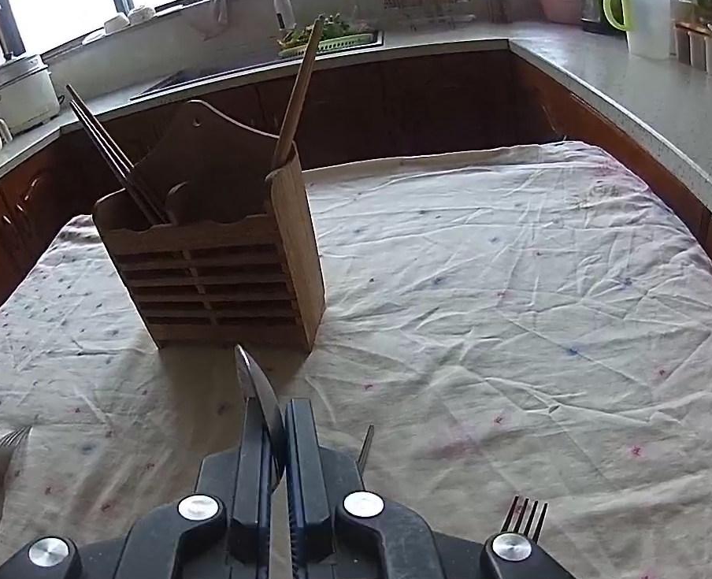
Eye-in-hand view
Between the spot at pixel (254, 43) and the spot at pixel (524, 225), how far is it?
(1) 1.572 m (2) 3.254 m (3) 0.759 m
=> 1
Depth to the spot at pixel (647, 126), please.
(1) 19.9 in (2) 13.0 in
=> 1
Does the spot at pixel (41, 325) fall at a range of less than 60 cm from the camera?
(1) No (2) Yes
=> 2
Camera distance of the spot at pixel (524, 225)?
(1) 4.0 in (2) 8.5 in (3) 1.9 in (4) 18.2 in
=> 4
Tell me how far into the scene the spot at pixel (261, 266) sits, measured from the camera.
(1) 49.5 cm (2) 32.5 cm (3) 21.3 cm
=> 2
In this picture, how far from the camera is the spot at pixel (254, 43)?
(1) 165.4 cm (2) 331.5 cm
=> 1
